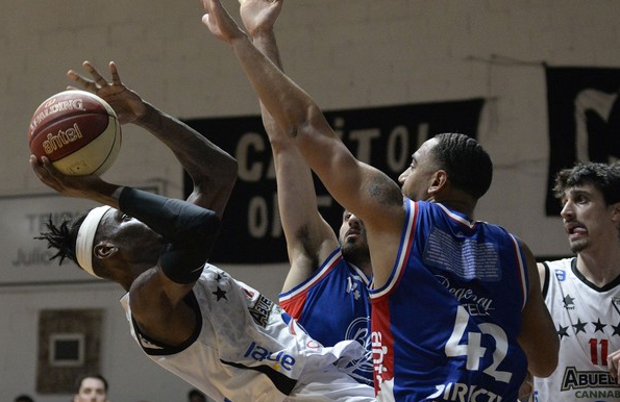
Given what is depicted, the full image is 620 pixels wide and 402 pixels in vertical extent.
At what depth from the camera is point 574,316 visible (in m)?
4.72

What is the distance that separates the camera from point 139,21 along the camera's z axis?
445 inches

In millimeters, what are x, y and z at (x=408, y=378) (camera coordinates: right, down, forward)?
(320, 574, 3286)

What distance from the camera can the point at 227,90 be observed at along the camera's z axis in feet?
35.6

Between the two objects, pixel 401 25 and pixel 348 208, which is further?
pixel 401 25

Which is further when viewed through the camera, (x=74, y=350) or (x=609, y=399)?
(x=74, y=350)

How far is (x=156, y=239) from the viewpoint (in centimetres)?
392

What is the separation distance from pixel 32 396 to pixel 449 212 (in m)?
8.88

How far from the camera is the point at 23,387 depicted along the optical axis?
11.3 metres

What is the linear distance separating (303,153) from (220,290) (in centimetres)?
81

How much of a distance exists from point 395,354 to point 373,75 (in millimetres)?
7232

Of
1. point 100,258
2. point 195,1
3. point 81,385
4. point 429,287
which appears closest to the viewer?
point 429,287

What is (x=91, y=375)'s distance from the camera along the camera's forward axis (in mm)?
10684

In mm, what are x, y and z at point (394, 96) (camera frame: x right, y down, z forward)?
(848, -1053, 10196)

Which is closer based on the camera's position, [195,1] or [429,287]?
[429,287]

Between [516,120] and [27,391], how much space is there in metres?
6.08

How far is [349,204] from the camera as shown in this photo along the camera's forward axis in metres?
3.31

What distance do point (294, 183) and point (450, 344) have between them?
73.9 inches

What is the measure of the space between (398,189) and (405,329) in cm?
46

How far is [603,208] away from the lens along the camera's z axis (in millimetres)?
4737

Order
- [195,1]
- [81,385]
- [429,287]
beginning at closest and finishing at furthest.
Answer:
[429,287]
[81,385]
[195,1]

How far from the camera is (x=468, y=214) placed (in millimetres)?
3521

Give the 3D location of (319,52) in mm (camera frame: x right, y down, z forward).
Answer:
(97, -1543, 10544)
